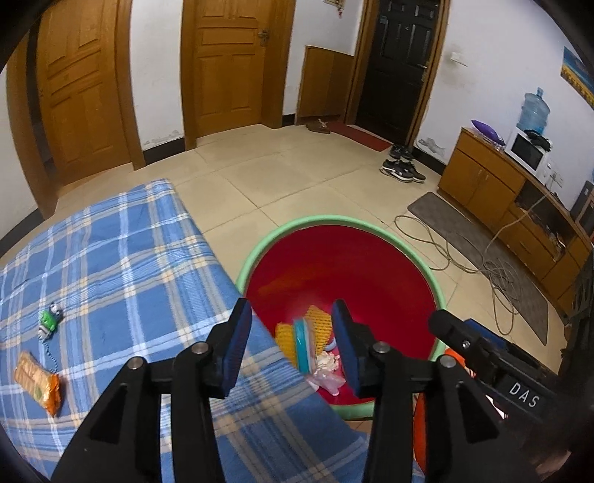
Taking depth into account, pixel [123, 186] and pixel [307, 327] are 1.568 m apart.
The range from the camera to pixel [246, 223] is 1.077 m.
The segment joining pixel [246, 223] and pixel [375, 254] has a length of 0.845 m.
